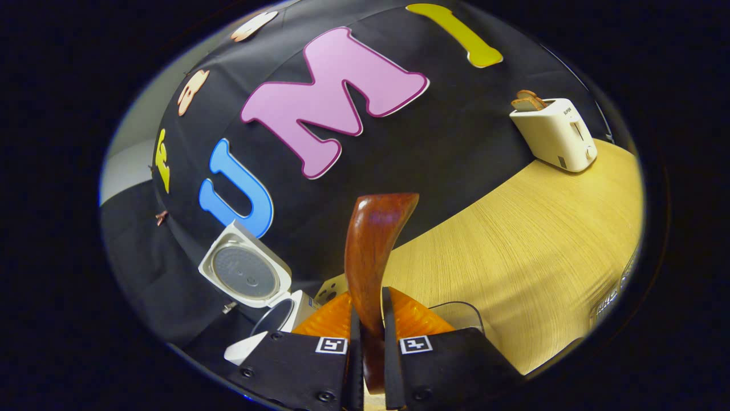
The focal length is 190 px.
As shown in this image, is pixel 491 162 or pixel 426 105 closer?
pixel 426 105

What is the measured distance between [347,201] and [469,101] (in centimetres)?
40.1

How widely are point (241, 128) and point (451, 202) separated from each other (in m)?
0.586

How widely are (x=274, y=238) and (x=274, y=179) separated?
0.725ft

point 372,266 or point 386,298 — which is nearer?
point 372,266

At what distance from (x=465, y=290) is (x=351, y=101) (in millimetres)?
466

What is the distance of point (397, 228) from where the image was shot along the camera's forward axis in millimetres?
85

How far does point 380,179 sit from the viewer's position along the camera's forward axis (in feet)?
1.345

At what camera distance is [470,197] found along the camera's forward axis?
1.435ft

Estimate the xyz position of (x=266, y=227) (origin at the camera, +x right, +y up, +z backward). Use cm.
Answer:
(-30.0, -5.6, -48.4)

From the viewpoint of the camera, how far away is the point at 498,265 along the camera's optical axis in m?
0.255

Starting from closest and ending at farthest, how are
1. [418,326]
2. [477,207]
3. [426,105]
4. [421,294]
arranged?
[418,326] → [426,105] → [421,294] → [477,207]

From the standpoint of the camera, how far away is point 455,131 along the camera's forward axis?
0.336 metres

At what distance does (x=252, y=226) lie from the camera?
48.0 cm

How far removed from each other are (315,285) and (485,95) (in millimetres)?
871

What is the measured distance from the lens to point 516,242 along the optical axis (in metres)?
0.258

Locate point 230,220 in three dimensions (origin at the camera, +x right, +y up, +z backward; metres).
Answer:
(-0.440, -0.033, -0.469)

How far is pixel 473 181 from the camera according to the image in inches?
16.01

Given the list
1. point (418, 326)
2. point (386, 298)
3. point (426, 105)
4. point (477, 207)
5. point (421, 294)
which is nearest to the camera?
point (418, 326)

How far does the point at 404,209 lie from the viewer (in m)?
0.085

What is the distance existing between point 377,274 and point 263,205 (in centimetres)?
46.2

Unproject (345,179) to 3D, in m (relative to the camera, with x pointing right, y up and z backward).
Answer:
(-0.049, 0.081, -0.410)

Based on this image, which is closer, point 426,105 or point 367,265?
point 367,265
